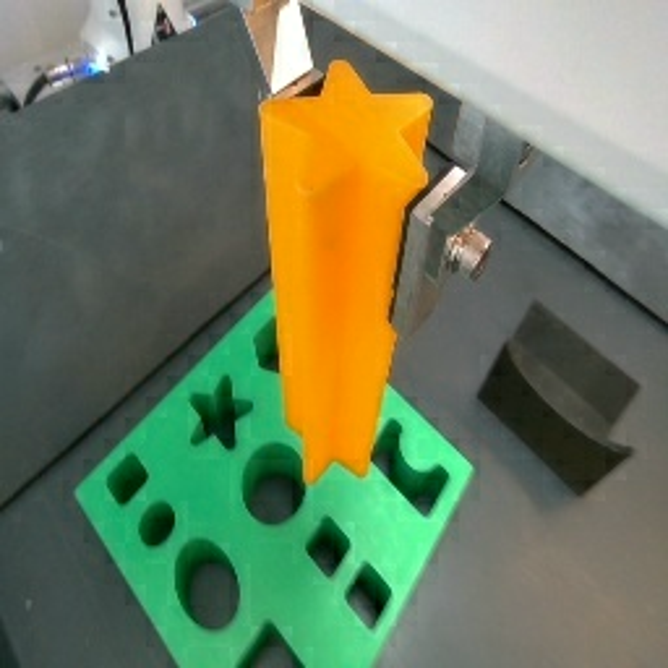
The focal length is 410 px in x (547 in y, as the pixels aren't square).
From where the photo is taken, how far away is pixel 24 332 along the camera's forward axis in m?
0.351

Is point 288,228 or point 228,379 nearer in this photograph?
point 288,228

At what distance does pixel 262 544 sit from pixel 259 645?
0.179 ft

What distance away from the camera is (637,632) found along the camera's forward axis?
0.342 m

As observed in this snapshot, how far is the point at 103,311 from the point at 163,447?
0.122 meters

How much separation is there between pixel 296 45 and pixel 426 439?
0.284m

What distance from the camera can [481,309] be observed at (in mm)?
490

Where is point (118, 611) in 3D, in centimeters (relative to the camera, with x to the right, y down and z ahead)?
(-17.0, 16.9, 33.2)

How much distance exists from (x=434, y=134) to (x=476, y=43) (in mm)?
571

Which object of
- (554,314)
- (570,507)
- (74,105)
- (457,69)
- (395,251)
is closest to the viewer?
(457,69)

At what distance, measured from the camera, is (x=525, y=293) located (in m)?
0.504

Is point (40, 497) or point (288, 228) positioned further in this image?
point (40, 497)

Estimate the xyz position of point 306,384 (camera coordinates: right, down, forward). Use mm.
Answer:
(-8, 15, 171)

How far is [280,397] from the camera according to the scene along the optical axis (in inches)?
14.55

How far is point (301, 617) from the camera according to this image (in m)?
0.291

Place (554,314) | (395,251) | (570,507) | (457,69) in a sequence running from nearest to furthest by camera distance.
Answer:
1. (457,69)
2. (395,251)
3. (570,507)
4. (554,314)

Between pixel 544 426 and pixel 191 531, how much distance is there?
32.4cm

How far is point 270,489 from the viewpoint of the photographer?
14.74 inches

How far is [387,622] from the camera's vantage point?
0.293 m

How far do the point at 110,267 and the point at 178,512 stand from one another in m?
0.189

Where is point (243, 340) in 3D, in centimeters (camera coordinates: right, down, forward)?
(-7.9, 0.3, 39.5)

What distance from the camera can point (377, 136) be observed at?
121 mm
